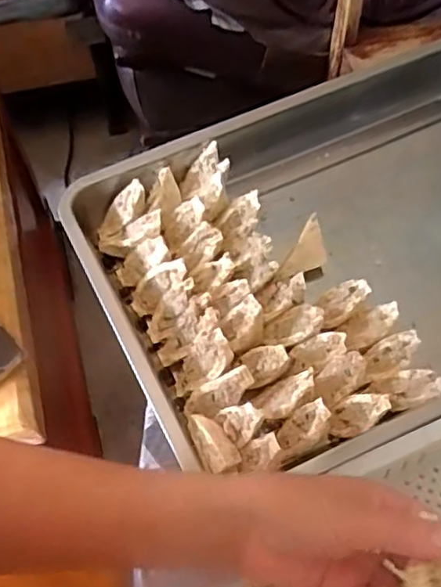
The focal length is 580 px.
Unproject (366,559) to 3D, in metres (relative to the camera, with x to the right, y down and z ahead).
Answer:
(0.083, 0.152, 0.301)

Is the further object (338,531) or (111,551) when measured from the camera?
(111,551)

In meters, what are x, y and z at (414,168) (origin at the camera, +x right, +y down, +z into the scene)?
(0.200, -0.119, 0.621)

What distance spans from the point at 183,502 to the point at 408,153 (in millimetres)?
470

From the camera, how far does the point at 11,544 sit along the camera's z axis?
30.5 centimetres

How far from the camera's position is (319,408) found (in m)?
0.430

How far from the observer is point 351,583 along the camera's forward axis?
11.50 inches

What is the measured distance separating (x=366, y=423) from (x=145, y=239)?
25.3 centimetres

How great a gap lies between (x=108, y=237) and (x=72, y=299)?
32.67 inches

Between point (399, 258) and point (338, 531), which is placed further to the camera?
point (399, 258)

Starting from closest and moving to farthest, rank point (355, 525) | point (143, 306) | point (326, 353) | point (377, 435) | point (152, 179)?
point (355, 525) < point (377, 435) < point (326, 353) < point (143, 306) < point (152, 179)

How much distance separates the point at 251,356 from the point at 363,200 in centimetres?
22.1

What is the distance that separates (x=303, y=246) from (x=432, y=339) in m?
0.143

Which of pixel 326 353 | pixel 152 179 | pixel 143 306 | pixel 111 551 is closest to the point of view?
pixel 111 551

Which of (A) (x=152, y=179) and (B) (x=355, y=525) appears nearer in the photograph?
(B) (x=355, y=525)

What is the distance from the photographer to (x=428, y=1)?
4.619ft

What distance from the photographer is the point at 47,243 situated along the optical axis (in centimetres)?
143.8

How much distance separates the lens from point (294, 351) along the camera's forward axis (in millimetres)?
489

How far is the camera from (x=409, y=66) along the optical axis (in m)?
0.656

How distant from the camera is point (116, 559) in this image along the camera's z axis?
0.304 metres

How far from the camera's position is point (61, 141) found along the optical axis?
5.484 ft

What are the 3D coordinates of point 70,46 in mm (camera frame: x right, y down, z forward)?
(-342, -544, 1533)

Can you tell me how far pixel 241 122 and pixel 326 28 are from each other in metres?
0.843
